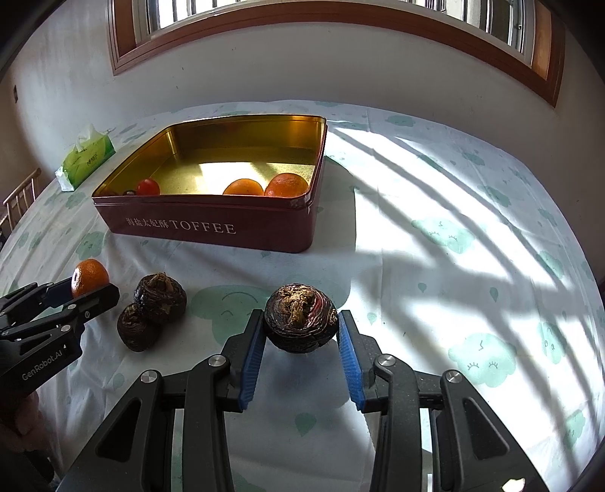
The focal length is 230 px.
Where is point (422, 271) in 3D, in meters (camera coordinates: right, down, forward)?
(0.096, 0.012, 0.166)

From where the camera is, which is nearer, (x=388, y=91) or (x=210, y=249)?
(x=210, y=249)

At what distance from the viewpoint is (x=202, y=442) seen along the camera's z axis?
1.60 inches

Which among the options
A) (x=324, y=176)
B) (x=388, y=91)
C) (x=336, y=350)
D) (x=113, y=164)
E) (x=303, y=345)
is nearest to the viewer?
(x=303, y=345)

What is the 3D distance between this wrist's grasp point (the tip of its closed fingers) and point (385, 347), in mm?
55

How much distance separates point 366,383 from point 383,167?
259 millimetres

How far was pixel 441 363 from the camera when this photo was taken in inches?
4.74

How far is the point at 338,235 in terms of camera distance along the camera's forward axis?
0.621 feet

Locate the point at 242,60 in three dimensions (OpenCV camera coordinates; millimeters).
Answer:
(-164, -553, 466)

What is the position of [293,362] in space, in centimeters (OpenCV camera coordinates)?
(-0.5, 6.2, 12.7)

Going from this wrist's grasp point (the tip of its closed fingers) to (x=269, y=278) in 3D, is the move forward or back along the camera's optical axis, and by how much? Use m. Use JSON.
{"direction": "forward", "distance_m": 0.035}

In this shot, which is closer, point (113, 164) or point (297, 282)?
point (297, 282)

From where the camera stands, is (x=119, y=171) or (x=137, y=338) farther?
(x=119, y=171)

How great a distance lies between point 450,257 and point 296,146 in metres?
0.229

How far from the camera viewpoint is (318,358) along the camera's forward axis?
12.8 cm

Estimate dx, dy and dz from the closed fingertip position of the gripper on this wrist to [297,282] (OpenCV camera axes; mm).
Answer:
(-4, -19, 33)

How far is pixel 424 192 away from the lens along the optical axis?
0.231 meters

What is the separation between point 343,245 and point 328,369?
0.316 feet

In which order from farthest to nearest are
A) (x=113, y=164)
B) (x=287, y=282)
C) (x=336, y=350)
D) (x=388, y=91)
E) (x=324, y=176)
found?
(x=388, y=91) → (x=113, y=164) → (x=324, y=176) → (x=287, y=282) → (x=336, y=350)

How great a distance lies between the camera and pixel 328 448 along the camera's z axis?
0.094 metres

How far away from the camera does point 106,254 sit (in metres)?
0.179

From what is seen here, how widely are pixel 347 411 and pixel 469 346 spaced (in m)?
0.098

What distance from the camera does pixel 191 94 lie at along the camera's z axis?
560 millimetres

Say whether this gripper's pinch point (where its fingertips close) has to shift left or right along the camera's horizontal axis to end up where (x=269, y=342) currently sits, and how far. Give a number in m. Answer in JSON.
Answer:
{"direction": "left", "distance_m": 0.021}

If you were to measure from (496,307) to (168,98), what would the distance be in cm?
96.7

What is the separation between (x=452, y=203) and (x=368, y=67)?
46.6cm

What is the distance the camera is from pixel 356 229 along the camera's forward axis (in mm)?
194
